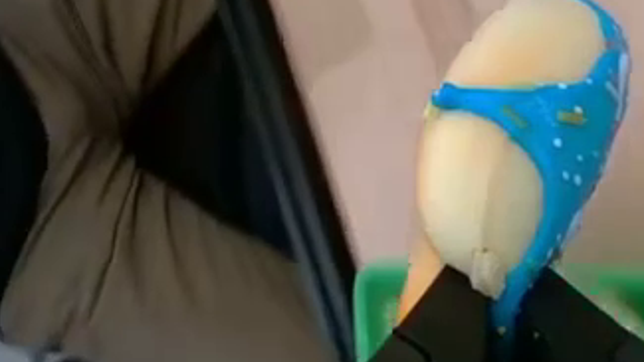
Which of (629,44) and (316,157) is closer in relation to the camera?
(629,44)

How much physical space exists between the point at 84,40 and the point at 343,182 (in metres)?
0.459

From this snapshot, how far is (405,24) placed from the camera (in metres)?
0.273

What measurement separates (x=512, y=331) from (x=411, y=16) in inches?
8.18

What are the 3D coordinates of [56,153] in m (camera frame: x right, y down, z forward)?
(-0.246, -0.027, 0.661)

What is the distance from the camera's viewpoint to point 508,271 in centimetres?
8.5

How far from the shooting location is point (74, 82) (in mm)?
671

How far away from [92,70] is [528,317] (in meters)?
0.653

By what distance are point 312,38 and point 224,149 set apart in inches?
13.91

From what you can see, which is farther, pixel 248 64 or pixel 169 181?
pixel 169 181

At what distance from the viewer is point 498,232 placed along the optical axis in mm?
85

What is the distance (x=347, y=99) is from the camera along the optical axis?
293mm

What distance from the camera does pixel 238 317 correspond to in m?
0.593

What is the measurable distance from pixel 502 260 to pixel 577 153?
0.019 metres

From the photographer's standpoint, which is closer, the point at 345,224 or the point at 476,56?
the point at 476,56

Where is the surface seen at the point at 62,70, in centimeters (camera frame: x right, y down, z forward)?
(-24.4, -10.7, 66.8)

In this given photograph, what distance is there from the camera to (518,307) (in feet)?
0.273

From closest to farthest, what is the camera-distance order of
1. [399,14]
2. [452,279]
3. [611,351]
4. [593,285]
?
[611,351], [452,279], [593,285], [399,14]

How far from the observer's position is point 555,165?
87 mm

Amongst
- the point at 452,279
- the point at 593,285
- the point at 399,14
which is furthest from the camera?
the point at 399,14

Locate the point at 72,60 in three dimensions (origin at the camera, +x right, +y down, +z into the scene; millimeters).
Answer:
(-235, -117, 666)

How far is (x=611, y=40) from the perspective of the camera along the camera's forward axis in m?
0.096

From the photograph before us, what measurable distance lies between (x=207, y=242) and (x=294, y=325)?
11.8cm
